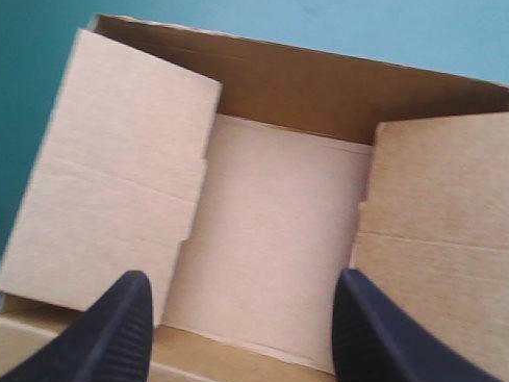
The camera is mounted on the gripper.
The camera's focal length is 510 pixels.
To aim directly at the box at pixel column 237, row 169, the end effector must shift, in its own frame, down.
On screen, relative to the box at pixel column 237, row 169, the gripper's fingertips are lower.
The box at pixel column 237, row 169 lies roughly 310 mm from the fingertips.
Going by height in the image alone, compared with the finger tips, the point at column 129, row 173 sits higher.
